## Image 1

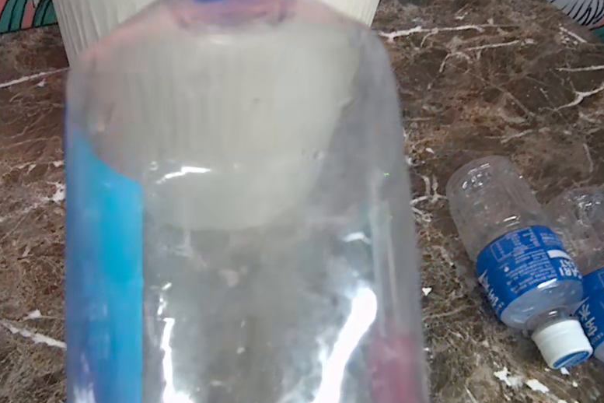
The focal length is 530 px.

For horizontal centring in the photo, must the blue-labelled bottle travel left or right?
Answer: left
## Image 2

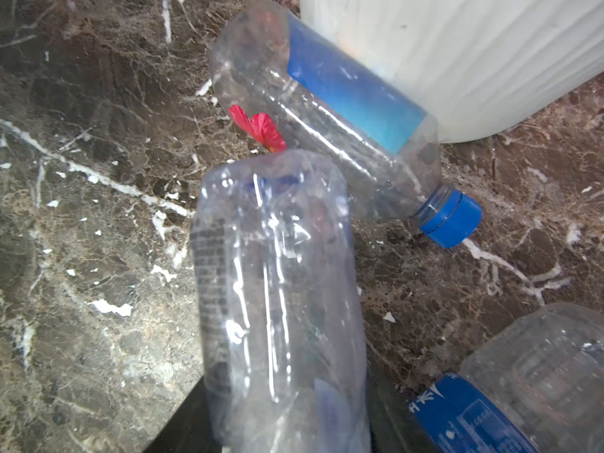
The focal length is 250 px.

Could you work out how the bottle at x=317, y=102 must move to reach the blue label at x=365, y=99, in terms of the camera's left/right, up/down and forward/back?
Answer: 2.6cm to the right, then 0.1cm up, then 0.1cm back
